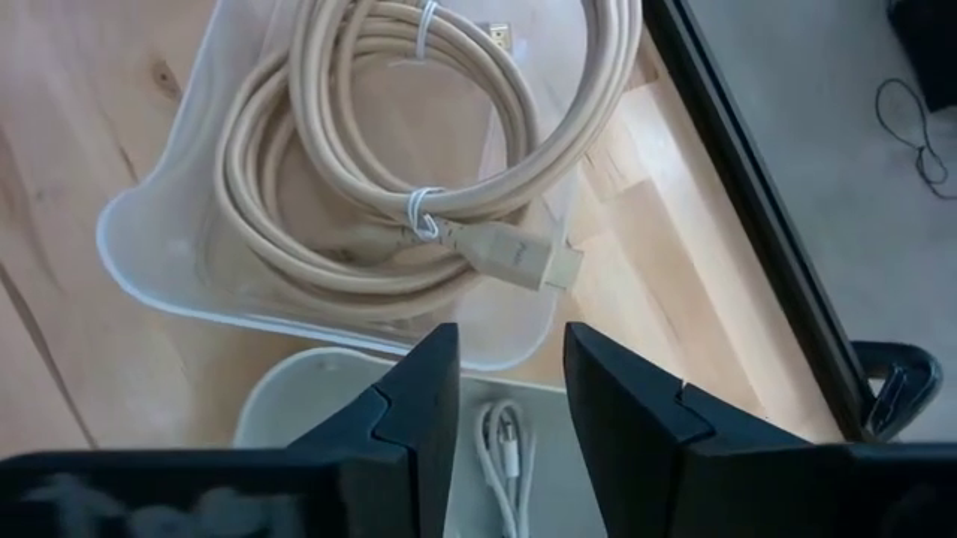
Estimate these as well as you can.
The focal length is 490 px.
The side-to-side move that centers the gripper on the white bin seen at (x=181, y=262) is 13.5 centimetres left.
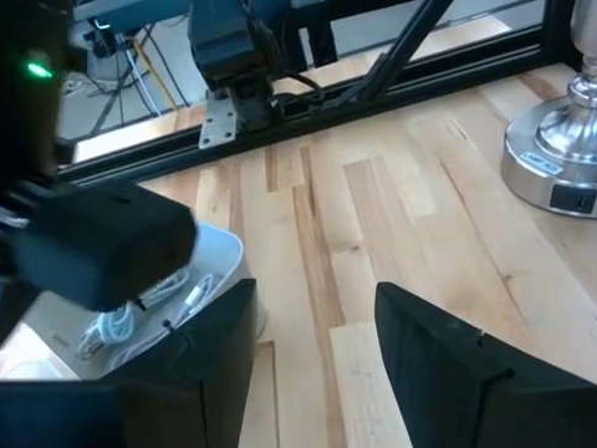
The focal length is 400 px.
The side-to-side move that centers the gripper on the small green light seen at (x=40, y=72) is 9.8 centimetres left.
